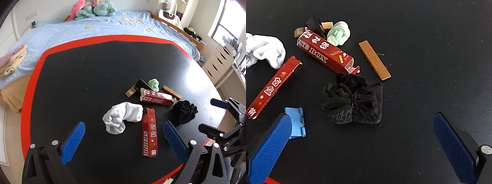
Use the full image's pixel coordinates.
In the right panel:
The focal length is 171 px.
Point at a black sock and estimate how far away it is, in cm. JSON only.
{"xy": [355, 101], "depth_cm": 14.5}
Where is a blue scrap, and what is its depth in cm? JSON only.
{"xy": [296, 122], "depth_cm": 16.4}
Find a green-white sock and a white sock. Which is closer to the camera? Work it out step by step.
Green-white sock: pixel (338, 32), depth ≈ 21.6 cm
White sock: pixel (262, 51), depth ≈ 18.5 cm
Comparison: 18.5 < 21.6
Closer: white sock
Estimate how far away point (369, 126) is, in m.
0.167
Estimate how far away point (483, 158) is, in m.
0.056
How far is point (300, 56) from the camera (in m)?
0.220
